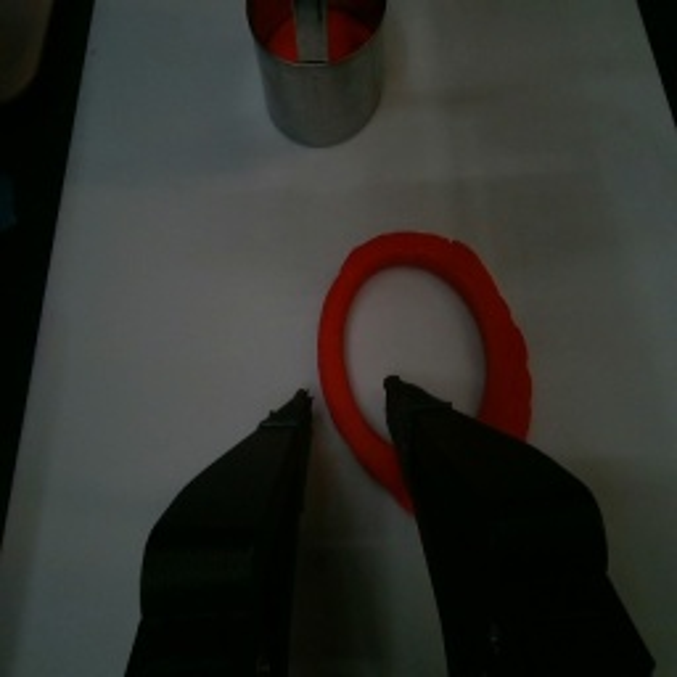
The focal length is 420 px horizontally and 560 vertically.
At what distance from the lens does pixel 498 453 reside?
8.9cm

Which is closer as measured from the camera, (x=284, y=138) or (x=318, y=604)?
(x=318, y=604)

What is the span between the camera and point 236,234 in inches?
7.06

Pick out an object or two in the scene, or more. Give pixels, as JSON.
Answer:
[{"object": "white cutting board", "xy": [159, 239]}, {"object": "red dough ring", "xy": [424, 358]}]

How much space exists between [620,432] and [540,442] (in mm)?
30

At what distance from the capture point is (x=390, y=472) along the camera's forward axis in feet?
0.447

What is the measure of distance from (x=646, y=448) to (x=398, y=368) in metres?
0.092

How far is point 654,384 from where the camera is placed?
0.505 feet

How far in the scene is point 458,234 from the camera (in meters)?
0.175

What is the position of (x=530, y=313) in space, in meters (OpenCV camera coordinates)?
(0.076, -0.008, 0.164)

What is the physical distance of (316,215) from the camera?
0.180 meters

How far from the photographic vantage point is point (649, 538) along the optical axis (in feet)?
0.459

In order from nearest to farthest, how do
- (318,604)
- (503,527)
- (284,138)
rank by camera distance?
(503,527) < (318,604) < (284,138)

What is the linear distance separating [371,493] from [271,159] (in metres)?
0.119

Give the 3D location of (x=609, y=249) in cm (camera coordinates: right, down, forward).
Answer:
(11.2, -2.8, 17.0)

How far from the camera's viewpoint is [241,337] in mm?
166
